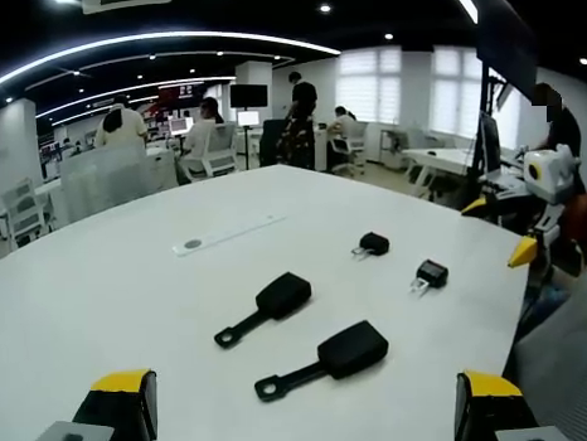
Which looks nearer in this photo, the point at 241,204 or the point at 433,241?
the point at 433,241

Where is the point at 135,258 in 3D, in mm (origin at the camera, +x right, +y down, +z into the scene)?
(-357, 78, 520)

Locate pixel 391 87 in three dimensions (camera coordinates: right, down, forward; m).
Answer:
(1.665, -2.370, 4.030)

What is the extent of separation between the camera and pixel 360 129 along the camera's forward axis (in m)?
4.018

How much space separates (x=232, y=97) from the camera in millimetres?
3306

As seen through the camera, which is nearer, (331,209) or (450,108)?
(331,209)

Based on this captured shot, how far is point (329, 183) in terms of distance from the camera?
1.005 meters

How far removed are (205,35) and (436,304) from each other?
494.0cm

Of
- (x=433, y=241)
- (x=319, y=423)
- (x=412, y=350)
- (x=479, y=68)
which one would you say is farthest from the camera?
(x=479, y=68)

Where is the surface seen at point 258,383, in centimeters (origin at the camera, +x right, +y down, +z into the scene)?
(-4.0, 17.8, 25.1)

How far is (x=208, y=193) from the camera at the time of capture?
3.120 feet

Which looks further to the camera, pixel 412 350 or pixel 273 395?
pixel 412 350

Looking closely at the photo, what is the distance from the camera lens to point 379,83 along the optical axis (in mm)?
4164

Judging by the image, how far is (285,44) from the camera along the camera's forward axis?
182.40 inches

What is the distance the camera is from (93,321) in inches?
13.02

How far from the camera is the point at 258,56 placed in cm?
517.5

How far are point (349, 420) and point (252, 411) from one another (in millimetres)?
101

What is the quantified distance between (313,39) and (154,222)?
204.92 inches

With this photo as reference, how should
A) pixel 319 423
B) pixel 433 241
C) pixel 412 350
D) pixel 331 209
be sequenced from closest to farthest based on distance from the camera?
1. pixel 319 423
2. pixel 412 350
3. pixel 433 241
4. pixel 331 209

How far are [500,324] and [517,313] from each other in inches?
2.27

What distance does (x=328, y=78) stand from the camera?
4916 mm

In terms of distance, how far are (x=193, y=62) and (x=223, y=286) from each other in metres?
6.390

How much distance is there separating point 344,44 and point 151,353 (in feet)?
18.364
